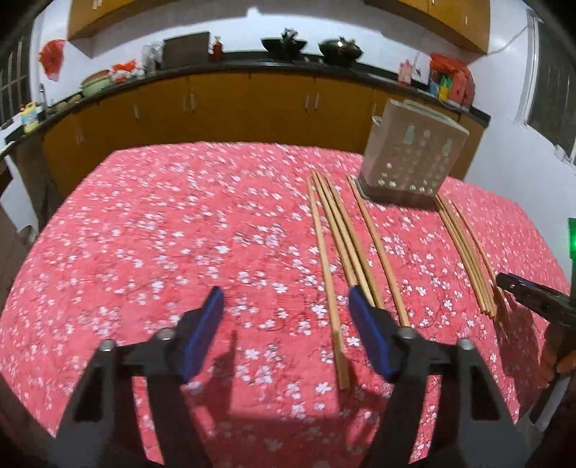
[request] Camera distance of the beige perforated utensil holder near (410,162)?
Options: 13 cm | 25 cm | 46 cm
[reply] 25 cm
[request] Tell me the distance from the viewpoint to the red floral tablecloth near (162,230).
Options: 8 cm | 13 cm | 22 cm | 36 cm
[reply] 22 cm
[request] How far would I have to move to get from point (370,70) to the beige perforated utensil holder near (410,162) in a straight line?
Options: 181 cm | 100 cm
[reply] 181 cm
